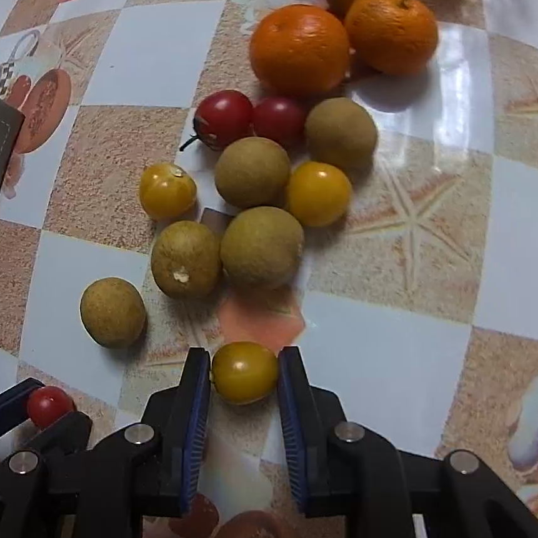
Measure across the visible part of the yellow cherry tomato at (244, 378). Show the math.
Actual span ≈ 2.0 cm
Edges: (244, 341), (244, 405)
Span in the image = 405 − 341 = 64 px
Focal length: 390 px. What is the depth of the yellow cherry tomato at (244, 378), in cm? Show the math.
Distance = focal length × actual span / span in the image = 390 × 2.0 / 64 = 12.2 cm
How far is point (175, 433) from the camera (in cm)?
7.9
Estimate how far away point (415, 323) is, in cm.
12.4
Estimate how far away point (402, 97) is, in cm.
13.4
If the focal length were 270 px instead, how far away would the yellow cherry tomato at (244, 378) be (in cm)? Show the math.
Distance = focal length × actual span / span in the image = 270 × 2.0 / 64 = 8.4 cm
